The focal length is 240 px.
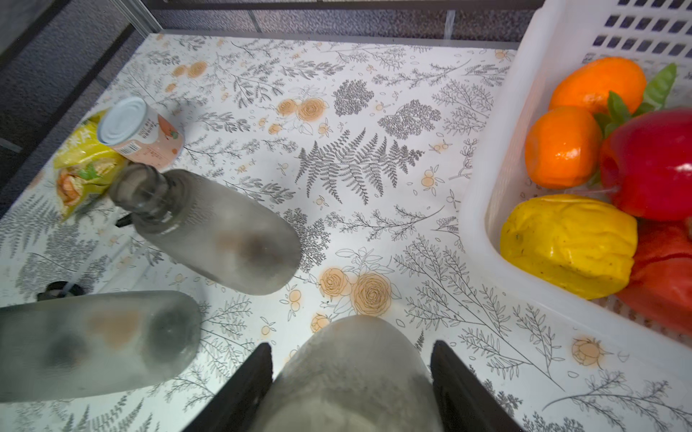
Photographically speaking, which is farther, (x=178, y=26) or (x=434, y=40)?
(x=178, y=26)

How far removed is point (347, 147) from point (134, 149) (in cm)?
28.4

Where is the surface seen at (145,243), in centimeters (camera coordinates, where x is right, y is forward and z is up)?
(-26.7, 31.6, -3.1)

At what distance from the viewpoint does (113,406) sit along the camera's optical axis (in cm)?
24.8

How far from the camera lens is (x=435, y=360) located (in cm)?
8.2

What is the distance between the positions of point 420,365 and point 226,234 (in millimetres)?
148

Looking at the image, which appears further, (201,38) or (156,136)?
(201,38)

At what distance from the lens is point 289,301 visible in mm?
250

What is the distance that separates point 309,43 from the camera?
1.302ft

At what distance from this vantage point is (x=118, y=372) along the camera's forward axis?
0.19 m

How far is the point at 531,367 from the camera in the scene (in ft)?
0.63

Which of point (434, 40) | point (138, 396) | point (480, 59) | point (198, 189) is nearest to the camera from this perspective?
point (198, 189)

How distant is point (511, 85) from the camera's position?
168mm

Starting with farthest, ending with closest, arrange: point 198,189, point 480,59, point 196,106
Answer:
point 196,106, point 480,59, point 198,189

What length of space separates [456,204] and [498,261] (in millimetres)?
131

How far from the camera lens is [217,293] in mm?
269

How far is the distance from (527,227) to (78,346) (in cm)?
32.4

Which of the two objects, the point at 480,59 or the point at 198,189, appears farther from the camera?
the point at 480,59

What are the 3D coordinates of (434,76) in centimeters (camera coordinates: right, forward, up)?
(11.3, 32.0, 17.5)

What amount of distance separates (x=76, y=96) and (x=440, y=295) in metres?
0.74

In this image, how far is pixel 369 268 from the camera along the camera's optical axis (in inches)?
9.70

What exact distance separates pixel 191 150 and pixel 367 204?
0.28 m

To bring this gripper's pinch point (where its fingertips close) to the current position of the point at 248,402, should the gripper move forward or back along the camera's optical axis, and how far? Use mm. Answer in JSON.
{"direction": "back", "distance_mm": 23}

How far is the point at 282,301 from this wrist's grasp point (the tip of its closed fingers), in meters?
0.17

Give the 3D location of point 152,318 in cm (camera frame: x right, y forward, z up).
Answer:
(-17.3, 21.3, -8.3)

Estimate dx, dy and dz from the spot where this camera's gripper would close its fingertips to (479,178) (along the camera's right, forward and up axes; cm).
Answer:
(8.0, 5.4, 7.3)

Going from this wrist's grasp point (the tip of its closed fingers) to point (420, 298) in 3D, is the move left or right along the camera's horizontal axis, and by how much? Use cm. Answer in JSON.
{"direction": "right", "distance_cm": 6.6}
